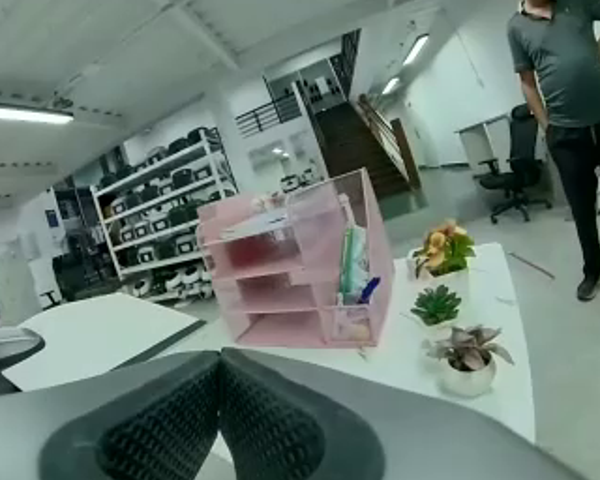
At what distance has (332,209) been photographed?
26.69 inches

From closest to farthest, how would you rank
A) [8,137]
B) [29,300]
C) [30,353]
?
[30,353] < [8,137] < [29,300]

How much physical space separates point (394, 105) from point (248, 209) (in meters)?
5.474

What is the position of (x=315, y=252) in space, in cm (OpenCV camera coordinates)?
(3.0, 2.3, 54.0)

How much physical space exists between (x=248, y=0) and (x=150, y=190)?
2.672m

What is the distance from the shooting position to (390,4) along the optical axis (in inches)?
107.71

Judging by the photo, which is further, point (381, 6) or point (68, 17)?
point (381, 6)

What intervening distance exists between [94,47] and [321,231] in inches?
112.93

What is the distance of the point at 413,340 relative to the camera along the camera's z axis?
0.485m

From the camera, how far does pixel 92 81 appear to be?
229.3 centimetres

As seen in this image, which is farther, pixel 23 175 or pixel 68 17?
pixel 23 175

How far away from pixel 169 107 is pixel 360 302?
390.6 cm

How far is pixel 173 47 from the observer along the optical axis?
7.974 ft

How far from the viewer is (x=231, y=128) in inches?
132.08

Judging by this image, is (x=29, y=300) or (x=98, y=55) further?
(x=29, y=300)

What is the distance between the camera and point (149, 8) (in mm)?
1701

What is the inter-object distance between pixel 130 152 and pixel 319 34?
366.0cm

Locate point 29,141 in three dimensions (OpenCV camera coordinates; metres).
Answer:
(-3.740, -1.345, 2.656)

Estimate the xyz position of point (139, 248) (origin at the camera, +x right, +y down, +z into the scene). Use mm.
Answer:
(-2268, 162, 3622)

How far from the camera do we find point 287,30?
2.989m

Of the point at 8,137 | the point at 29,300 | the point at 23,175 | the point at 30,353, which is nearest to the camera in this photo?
the point at 30,353

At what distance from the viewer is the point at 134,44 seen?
2.056 metres

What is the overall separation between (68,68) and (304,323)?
3.167 m
